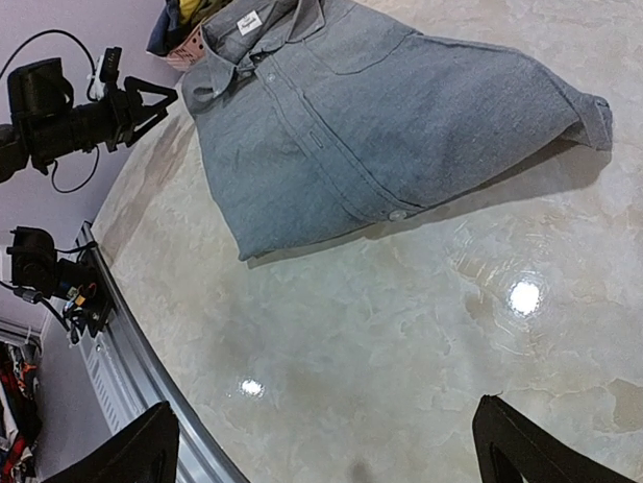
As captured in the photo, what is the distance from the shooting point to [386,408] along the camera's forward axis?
20.1cm

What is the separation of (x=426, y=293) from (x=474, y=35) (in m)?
0.239

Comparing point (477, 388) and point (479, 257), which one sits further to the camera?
point (479, 257)

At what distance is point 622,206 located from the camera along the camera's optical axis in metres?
0.161

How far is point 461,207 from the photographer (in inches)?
8.82

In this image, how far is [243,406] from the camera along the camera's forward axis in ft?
0.847

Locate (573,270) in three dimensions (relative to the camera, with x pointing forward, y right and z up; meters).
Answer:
(0.169, 0.145, -0.017)

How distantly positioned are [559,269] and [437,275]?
77mm

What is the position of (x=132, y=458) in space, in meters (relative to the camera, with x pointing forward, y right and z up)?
(0.066, -0.045, -0.052)

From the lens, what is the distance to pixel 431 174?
0.198 metres

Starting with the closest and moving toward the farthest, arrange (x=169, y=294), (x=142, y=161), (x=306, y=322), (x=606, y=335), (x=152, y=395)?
(x=606, y=335) < (x=306, y=322) < (x=152, y=395) < (x=169, y=294) < (x=142, y=161)

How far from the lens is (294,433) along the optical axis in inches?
8.91

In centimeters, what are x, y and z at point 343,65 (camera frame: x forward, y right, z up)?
(31.2, 2.1, 16.8)

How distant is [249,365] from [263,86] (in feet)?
0.986

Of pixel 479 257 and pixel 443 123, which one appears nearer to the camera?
pixel 443 123

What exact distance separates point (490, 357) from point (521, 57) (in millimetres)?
167

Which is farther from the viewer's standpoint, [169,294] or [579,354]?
[169,294]

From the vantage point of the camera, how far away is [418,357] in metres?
0.204

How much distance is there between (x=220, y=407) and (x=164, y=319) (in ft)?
0.433

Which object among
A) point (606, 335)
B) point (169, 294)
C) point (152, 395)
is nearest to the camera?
point (606, 335)

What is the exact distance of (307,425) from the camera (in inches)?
8.81

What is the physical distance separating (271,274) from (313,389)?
10.2 centimetres

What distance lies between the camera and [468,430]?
0.170m
